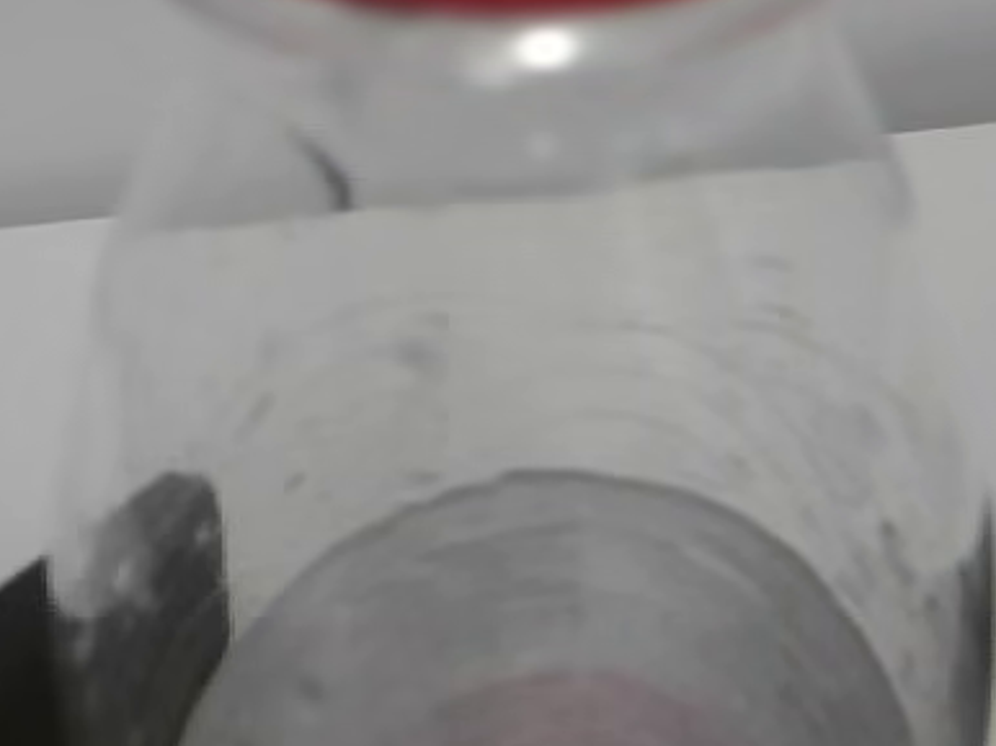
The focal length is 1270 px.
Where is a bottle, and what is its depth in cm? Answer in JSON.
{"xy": [455, 321], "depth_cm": 32.1}
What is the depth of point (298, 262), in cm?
33.9
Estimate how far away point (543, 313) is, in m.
0.322
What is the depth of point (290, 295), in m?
0.331
